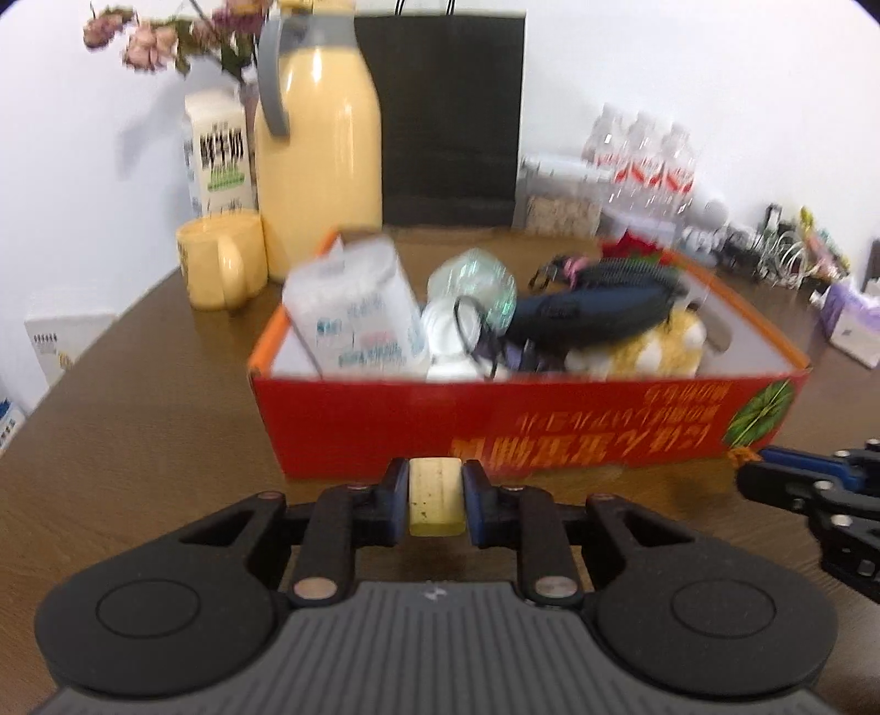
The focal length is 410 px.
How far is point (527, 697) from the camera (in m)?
0.036
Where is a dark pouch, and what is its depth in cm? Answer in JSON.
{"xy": [588, 313], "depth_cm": 22.8}
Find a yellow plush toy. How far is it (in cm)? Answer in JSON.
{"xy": [654, 346], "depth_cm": 23.8}
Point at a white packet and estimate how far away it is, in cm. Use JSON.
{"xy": [358, 313], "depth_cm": 20.6}
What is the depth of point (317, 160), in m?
0.352
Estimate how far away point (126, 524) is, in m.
0.168
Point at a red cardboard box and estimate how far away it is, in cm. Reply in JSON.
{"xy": [550, 423], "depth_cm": 18.7}
